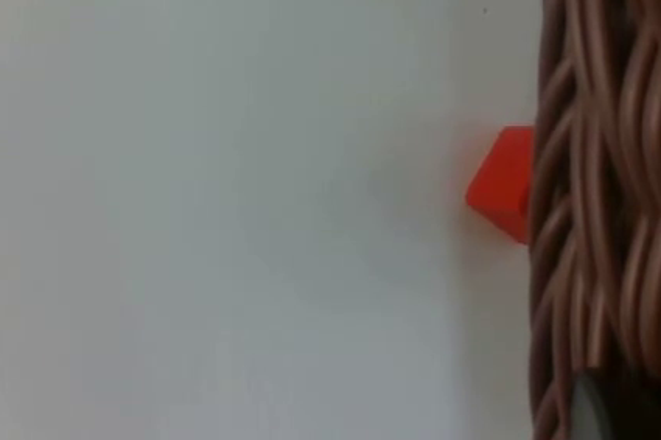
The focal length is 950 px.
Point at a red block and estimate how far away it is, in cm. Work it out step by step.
Position in the image: (500, 187)
Edge pixels: (495, 224), (502, 129)
Span in pixels = √((502 - 495)² + (224 - 129)²) = 95 px
True span ≈ 3.2 cm
Distance = focal length × true span / span in pixels = 950 × 3.2 / 95 = 32.0 cm
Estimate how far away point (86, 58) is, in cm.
27.3
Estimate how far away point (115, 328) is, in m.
0.28
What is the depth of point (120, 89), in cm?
27.6
